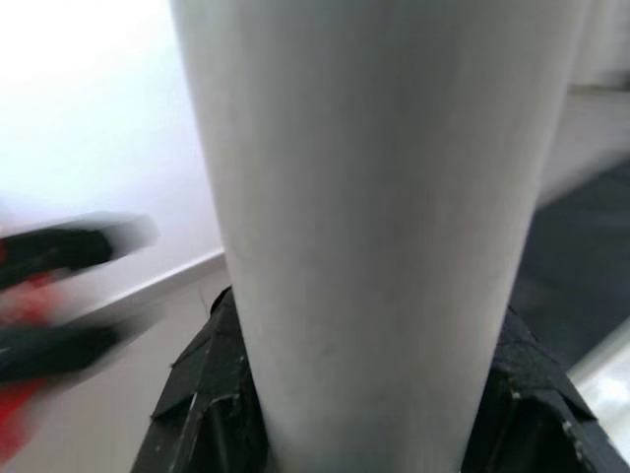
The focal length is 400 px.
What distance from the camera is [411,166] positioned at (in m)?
0.048

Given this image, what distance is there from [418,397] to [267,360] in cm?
2.1

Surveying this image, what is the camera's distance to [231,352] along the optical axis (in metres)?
0.064

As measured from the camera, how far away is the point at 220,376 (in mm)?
60

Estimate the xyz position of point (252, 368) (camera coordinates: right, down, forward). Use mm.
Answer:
(-10, 21, 60)

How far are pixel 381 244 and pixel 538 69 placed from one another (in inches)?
1.08

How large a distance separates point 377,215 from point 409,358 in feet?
0.063

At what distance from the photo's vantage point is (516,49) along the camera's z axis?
45mm

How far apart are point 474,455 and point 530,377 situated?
0.61 inches

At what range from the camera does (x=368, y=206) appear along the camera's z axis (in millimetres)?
50

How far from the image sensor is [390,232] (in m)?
0.050

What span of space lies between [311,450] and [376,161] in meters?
0.043

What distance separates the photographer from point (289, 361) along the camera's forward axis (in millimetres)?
54

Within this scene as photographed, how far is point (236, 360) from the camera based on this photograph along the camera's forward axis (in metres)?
0.063

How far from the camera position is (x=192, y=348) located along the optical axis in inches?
2.69

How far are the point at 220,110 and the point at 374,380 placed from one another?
41 mm

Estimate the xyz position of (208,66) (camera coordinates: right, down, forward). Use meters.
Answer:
(-0.014, -0.021, 0.051)

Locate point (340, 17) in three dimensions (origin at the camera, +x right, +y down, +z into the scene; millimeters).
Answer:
(2, -23, 42)
